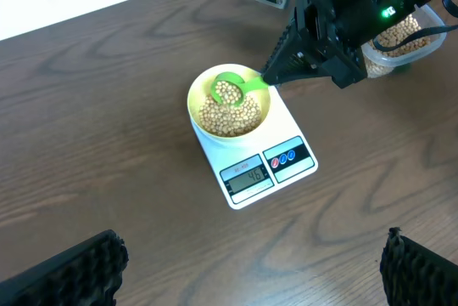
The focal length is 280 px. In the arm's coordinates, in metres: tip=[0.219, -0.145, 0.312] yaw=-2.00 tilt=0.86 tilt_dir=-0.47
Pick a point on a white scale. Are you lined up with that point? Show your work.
White scale: pixel (257, 166)
Where the gripper would land, going straight down: (243, 264)
Error right in the image ≈ 0.016 m
Error up in the image ≈ 0.139 m
Image right, in the arm's axes = (cos(yaw), sin(yaw)) = (cos(-2.00), sin(-2.00)) = (-0.416, -0.909)
Image up, in the arm's axes = (-sin(yaw), cos(yaw)) = (0.909, -0.416)
Move = error right × image right + error up × image up = 0.016 × (-0.416, -0.909) + 0.139 × (0.909, -0.416) = (0.120, -0.072) m
Target = tip + move = (0.219, -0.145) + (0.120, -0.072) = (0.339, -0.217) m
Distance to move = √(0.120² + (-0.072)²) = 0.140 m
Lined up (within 0.02 m)? 0.140 ≥ 0.02, so no
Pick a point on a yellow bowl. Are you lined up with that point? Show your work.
Yellow bowl: pixel (198, 92)
Where the gripper would land, going straight down: (243, 264)
Error right in the image ≈ -0.074 m
Error up in the image ≈ 0.233 m
Image right, in the arm's axes = (cos(yaw), sin(yaw)) = (cos(-2.00), sin(-2.00)) = (-0.416, -0.909)
Image up, in the arm's axes = (-sin(yaw), cos(yaw)) = (0.909, -0.416)
Move = error right × image right + error up × image up = -0.074 × (-0.416, -0.909) + 0.233 × (0.909, -0.416) = (0.243, -0.030) m
Target = tip + move = (0.219, -0.145) + (0.243, -0.030) = (0.462, -0.175) m
Distance to move = √(0.243² + (-0.030)²) = 0.245 m
Lined up (within 0.02 m)? 0.245 ≥ 0.02, so no
